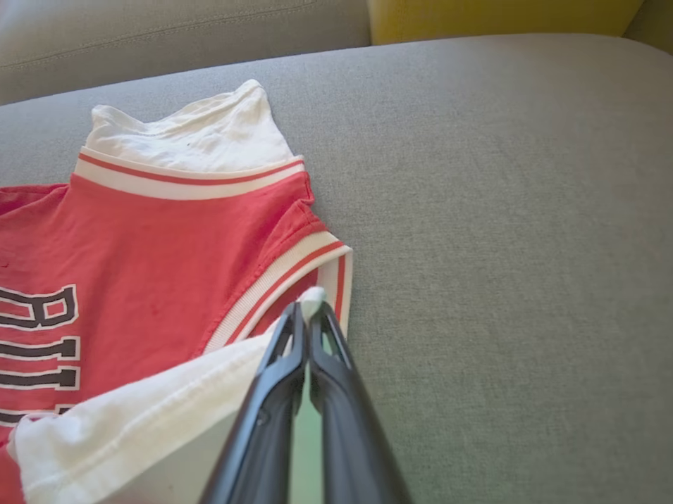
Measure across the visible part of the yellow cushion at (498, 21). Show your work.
Actual size ~ 29.8 cm
Endpoints: (371, 21), (629, 21)
Size in the image = 629 - 371 = 258 px
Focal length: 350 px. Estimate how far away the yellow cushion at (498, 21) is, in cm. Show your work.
Distance = focal length * actual size / size in the image = 350 * 29.8 / 258 = 40.4 cm
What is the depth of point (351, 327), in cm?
19.0
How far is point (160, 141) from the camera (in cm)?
27.1
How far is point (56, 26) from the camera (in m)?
0.493
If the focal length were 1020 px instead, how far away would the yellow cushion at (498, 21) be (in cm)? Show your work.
Distance = focal length * actual size / size in the image = 1020 * 29.8 / 258 = 117.8 cm
